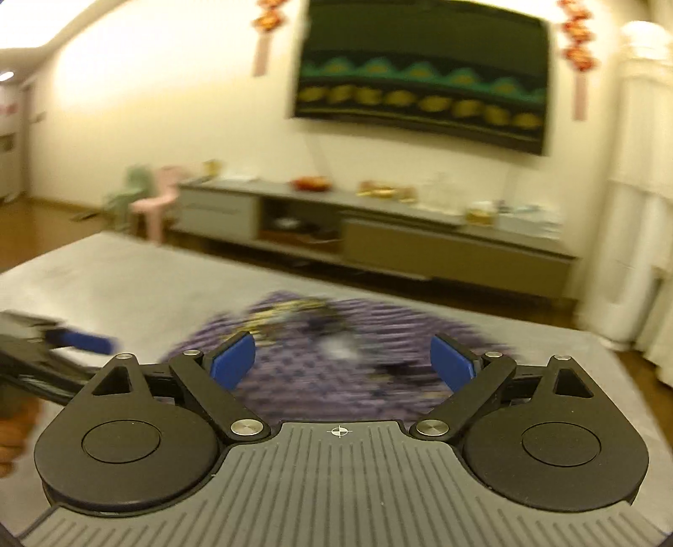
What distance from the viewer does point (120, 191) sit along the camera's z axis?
7.281 feet

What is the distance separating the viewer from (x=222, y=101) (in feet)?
5.695

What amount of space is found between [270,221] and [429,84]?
3.677ft

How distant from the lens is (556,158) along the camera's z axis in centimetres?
134.4

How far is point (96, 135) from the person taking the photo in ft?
6.927

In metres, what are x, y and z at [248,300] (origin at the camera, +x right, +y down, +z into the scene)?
(-0.157, 0.047, 0.505)

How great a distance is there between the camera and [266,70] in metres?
1.601

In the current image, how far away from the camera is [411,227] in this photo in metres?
1.389

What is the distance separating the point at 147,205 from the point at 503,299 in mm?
2294

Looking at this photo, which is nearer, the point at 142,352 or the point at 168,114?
the point at 142,352

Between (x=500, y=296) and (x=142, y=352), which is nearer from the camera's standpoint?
(x=142, y=352)

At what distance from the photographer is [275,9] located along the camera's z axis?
1.430 meters

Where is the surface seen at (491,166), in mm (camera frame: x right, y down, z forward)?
(784, -564, 1481)

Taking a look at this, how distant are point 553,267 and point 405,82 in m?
1.163

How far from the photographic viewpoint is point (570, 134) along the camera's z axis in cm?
126.5

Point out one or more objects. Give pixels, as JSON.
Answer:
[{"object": "blurred shirt", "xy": [337, 366]}]

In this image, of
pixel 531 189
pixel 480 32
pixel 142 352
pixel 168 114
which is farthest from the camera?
pixel 168 114

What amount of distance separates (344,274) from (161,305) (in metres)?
1.244
